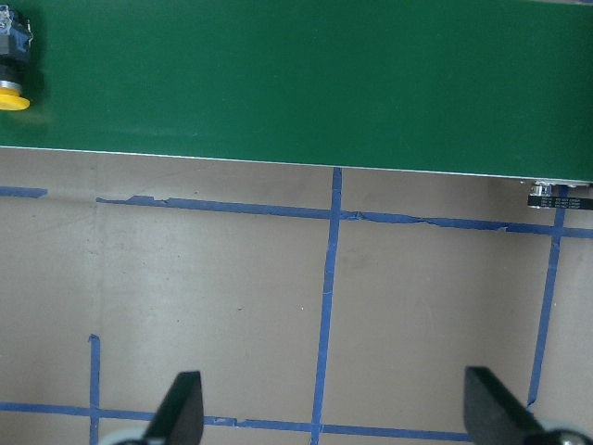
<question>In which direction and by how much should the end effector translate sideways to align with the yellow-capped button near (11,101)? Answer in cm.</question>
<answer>Left: 24.7 centimetres.</answer>
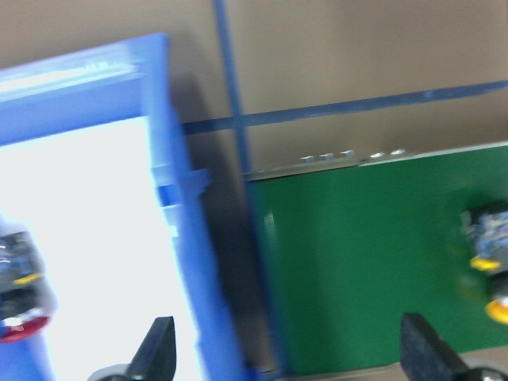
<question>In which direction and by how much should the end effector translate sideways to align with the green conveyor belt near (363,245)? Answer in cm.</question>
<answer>Right: 6.2 centimetres.</answer>
